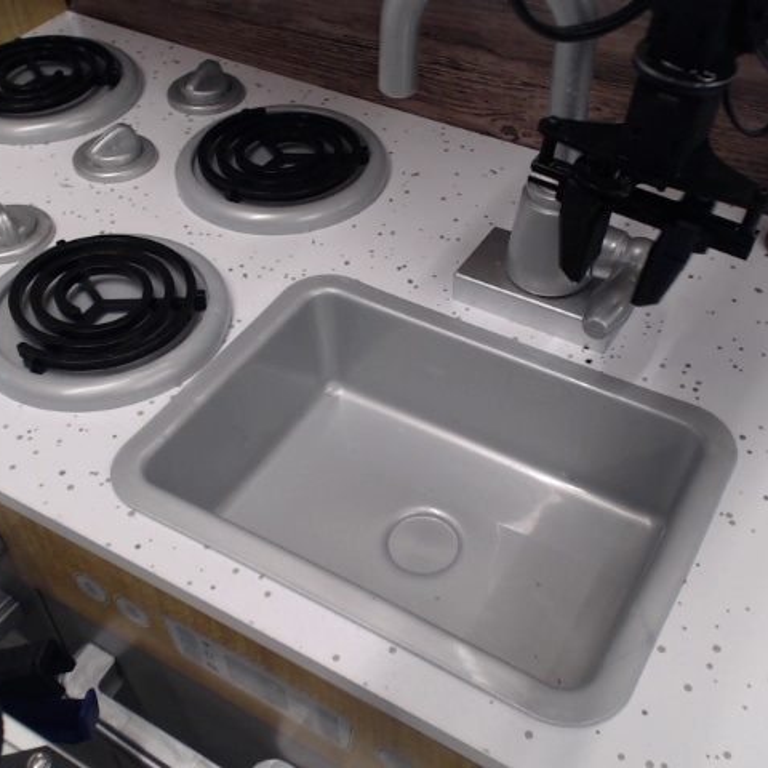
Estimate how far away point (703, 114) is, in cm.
37.6
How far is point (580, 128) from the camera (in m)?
0.417
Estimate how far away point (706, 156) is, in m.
0.410
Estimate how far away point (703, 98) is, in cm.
36.9
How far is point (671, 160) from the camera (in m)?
0.390
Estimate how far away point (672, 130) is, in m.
0.382
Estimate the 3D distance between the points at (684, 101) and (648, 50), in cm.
2.4
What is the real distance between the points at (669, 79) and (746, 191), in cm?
6.3
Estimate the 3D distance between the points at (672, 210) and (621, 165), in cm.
3.1
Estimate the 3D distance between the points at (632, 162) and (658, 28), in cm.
5.5
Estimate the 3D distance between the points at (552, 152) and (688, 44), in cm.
8.2
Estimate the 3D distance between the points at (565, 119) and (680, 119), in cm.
5.9
